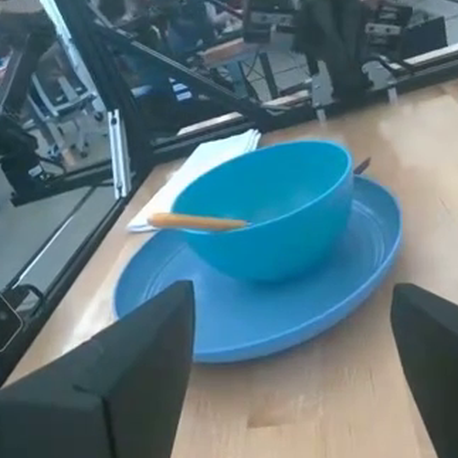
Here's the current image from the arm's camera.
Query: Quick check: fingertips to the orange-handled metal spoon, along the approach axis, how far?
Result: approximately 0.16 m
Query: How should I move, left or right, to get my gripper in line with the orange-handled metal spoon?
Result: left
